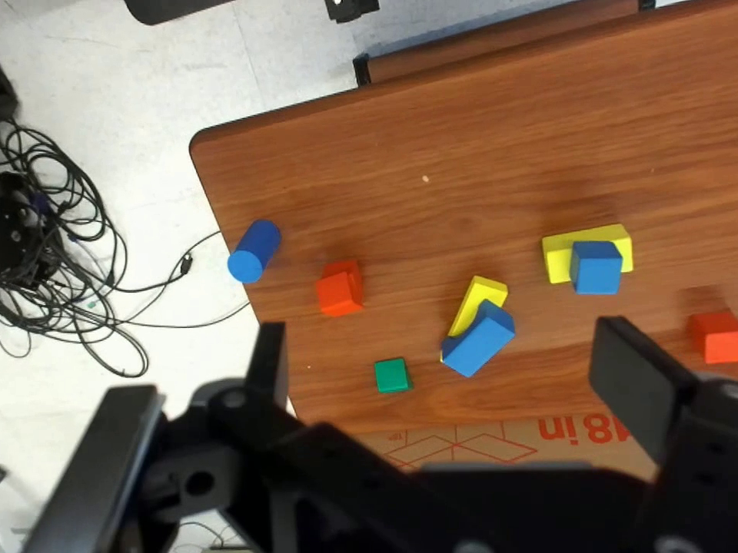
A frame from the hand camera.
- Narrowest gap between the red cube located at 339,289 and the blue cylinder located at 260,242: 1.8 inches
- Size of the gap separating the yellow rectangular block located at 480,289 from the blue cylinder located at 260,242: 6.5 inches
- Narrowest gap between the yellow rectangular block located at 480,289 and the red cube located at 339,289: 3.3 inches
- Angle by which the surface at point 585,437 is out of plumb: 4°
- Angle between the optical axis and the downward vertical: 32°
